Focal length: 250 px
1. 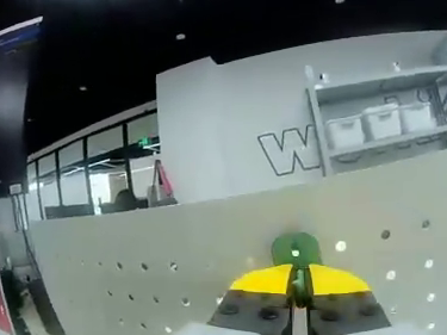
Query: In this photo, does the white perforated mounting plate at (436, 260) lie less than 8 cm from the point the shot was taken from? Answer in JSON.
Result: {"answer": false}
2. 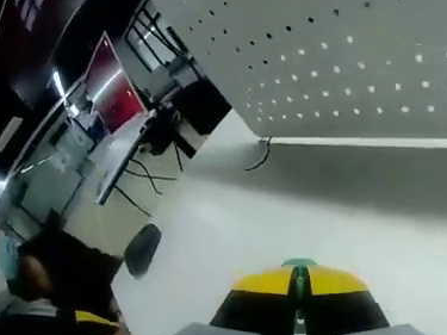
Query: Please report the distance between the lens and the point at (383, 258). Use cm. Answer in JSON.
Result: {"answer_cm": 16}
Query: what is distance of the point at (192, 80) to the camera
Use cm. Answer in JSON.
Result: {"answer_cm": 261}
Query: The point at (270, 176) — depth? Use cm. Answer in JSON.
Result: {"answer_cm": 34}
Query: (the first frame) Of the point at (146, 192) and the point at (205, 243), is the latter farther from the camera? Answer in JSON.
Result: {"answer": false}
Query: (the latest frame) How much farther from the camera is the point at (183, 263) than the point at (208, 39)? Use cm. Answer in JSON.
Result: {"answer_cm": 7}
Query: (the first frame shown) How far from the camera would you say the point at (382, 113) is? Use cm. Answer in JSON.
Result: {"answer_cm": 170}
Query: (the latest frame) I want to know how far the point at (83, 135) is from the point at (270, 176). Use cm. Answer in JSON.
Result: {"answer_cm": 566}
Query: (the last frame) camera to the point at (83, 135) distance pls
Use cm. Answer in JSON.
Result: {"answer_cm": 495}
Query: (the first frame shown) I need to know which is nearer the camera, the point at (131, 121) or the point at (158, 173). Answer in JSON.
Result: {"answer": "point at (158, 173)"}
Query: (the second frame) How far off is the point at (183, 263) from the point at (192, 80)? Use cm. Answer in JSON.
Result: {"answer_cm": 252}
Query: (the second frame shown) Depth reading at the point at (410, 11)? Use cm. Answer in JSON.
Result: {"answer_cm": 11}
